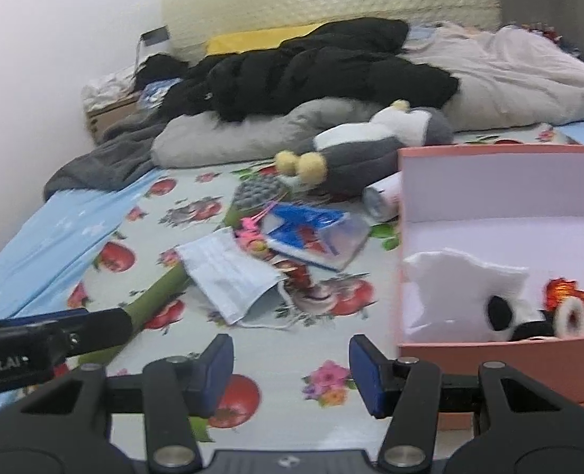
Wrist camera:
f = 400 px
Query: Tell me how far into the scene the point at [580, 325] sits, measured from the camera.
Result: Approximately 32.1 centimeters.
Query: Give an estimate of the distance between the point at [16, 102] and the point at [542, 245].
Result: Approximately 194.9 centimeters.
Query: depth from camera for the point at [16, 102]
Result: Approximately 139.3 centimeters.
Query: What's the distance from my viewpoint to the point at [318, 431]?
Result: Approximately 33.0 centimeters.
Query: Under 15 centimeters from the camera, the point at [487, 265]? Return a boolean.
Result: False
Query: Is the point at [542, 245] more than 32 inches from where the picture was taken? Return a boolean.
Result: False
